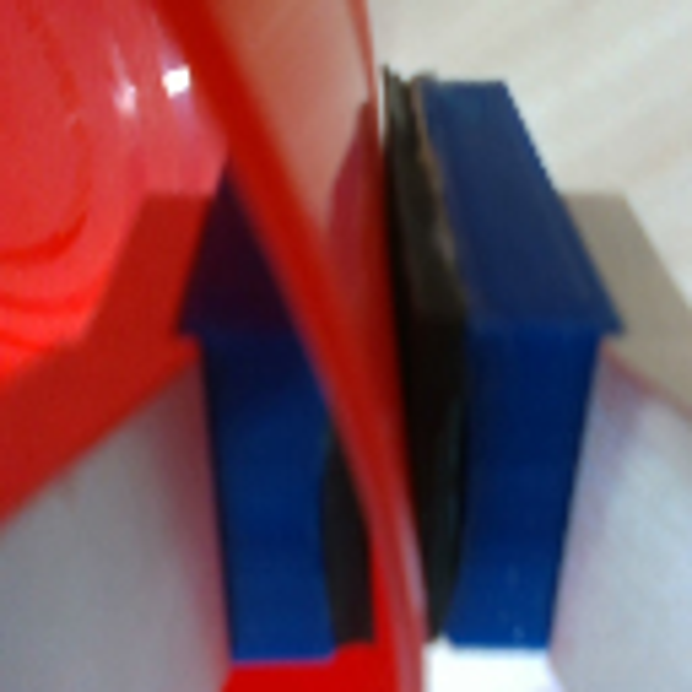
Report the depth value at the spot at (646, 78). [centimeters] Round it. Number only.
18
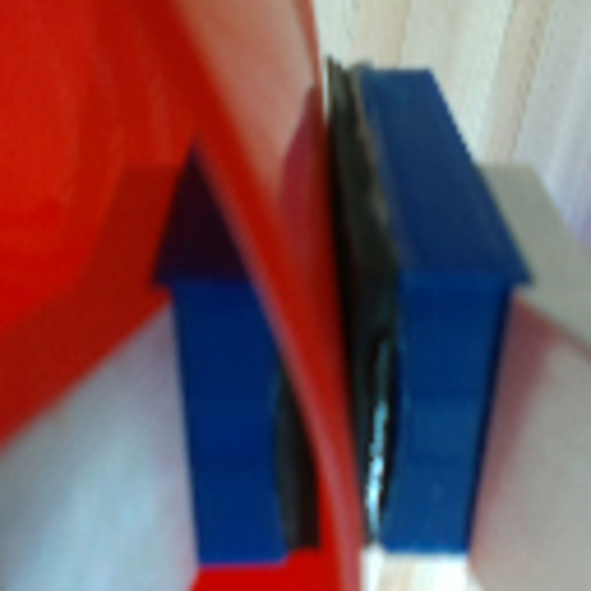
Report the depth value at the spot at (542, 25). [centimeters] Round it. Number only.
37
